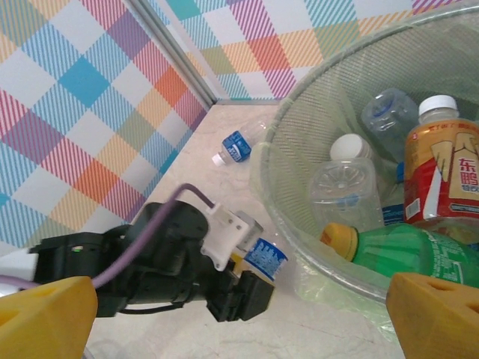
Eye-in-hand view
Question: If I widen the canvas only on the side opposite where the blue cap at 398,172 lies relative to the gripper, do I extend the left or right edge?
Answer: left

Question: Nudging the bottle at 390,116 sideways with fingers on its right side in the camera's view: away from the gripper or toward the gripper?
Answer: toward the gripper

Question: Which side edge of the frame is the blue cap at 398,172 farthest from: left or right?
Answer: left

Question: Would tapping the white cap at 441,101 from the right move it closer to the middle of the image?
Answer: yes

